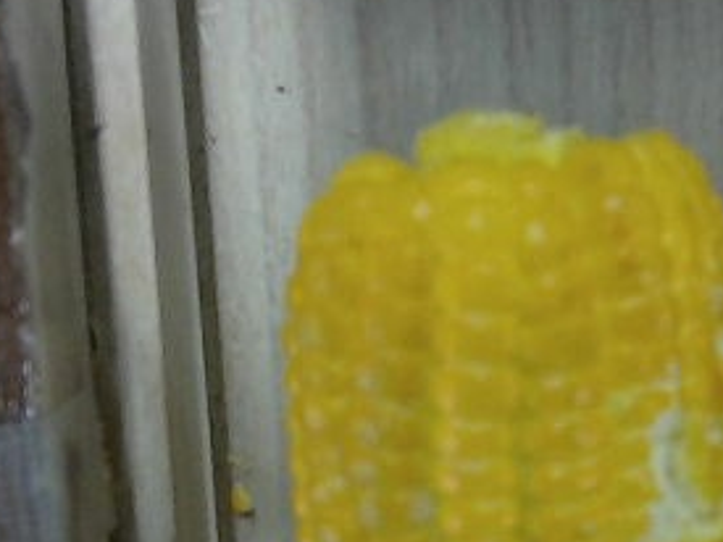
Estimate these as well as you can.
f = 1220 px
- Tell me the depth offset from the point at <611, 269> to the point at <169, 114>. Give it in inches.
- Something like 2.2 in.
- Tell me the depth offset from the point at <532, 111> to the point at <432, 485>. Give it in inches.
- Something like -3.0 in.
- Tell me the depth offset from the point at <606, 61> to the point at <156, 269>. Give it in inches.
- Something like -1.5 in.
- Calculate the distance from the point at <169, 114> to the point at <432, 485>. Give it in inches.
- About 3.2 in.
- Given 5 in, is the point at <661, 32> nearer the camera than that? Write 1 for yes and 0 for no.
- 0
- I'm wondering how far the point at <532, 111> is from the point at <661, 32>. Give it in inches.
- I'd say 1.0 in.
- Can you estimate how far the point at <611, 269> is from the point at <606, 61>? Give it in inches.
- I'd say 3.3 in.
